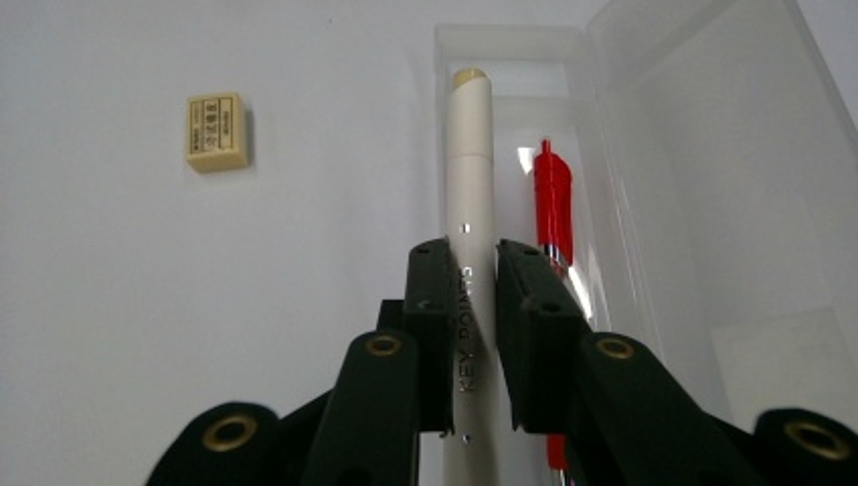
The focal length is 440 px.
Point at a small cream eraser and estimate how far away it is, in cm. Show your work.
Position in the image: (215, 148)
Edge pixels: (212, 96), (218, 170)
Size in the image = √((218 - 212)² + (170 - 96)²) = 74 px
Actual size ≈ 3.4 cm
Distance = focal length × actual size / size in the image = 440 × 3.4 / 74 = 20.2 cm
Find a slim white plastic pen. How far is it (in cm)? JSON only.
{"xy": [468, 446], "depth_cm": 8.4}
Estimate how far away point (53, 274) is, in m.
0.177
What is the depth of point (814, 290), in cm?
11.6
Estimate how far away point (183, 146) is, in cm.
20.0
